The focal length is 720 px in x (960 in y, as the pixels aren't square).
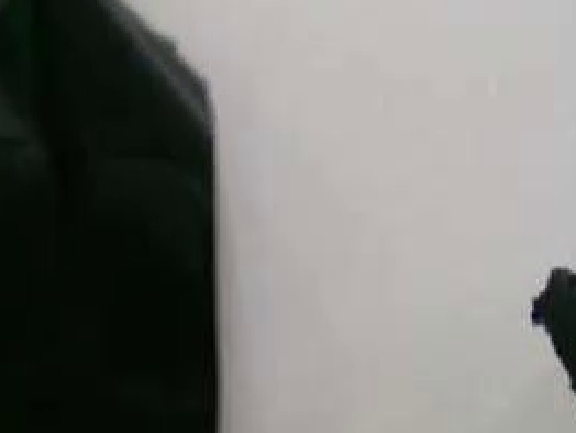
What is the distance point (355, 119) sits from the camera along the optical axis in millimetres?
492

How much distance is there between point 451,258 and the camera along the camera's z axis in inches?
20.36

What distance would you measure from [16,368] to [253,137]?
7.92 inches

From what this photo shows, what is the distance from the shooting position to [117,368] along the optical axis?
467mm

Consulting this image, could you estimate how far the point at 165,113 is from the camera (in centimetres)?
43.3

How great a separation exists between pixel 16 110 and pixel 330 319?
0.241 metres

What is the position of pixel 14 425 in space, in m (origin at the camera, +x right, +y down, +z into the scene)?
(-0.193, 0.110, 0.475)

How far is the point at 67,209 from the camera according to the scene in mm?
446

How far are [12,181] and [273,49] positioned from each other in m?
0.182

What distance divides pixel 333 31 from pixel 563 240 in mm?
192

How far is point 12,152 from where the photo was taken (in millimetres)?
440

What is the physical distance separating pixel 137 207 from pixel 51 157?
61 millimetres

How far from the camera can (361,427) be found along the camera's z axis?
1.751 ft

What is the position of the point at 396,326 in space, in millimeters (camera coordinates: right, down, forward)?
(73, 59, 522)

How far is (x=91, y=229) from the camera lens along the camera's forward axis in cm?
44.7

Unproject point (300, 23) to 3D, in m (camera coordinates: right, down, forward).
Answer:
(0.005, -0.093, 0.477)

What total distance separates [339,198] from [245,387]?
0.402ft

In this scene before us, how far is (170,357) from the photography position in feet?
1.521
